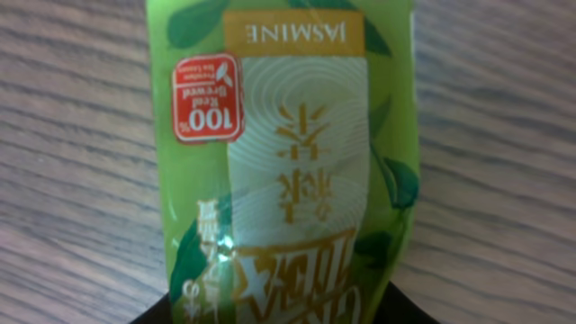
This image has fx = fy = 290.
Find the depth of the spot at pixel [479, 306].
11.6 cm
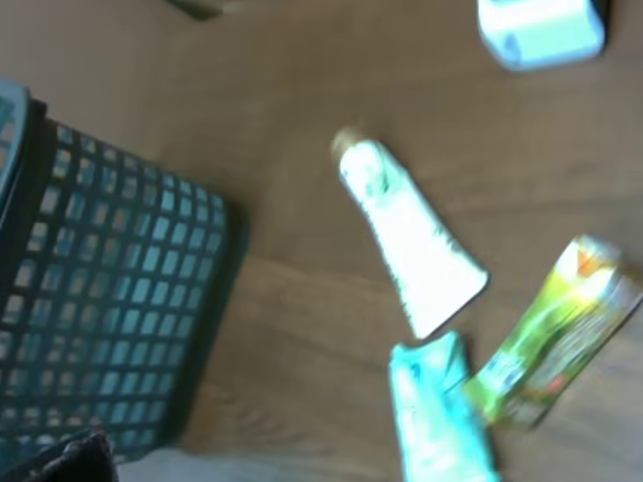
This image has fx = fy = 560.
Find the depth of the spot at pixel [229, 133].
81.8 cm
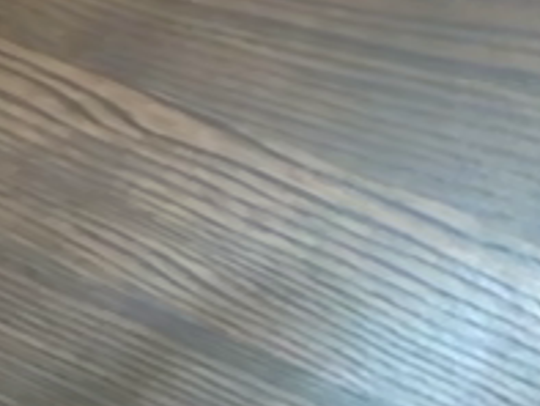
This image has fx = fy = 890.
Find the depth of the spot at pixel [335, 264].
32.4 cm
